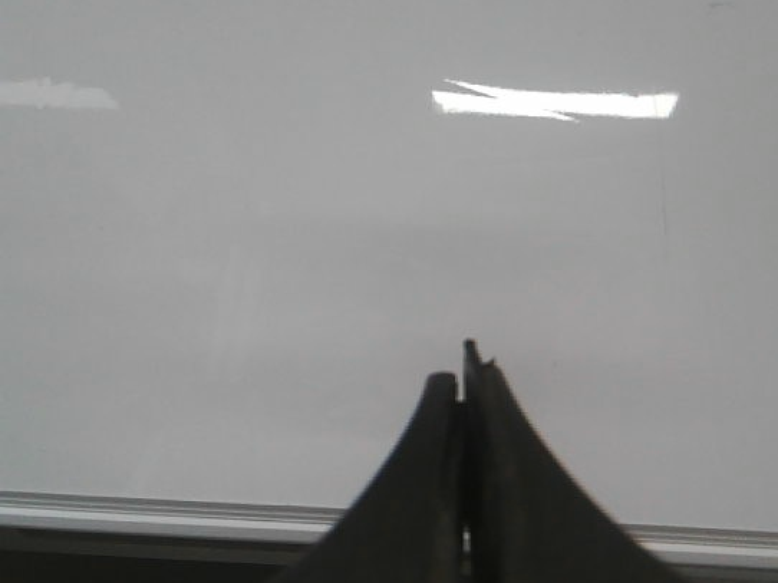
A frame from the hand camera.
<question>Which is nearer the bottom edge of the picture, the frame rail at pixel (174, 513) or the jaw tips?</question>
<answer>The frame rail at pixel (174, 513)</answer>
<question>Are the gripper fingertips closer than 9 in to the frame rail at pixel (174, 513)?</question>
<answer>Nope</answer>
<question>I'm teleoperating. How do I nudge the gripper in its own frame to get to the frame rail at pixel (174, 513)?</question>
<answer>Left by 5.8 in, down by 7.5 in, forward by 7.5 in</answer>
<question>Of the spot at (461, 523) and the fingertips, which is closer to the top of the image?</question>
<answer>The fingertips</answer>
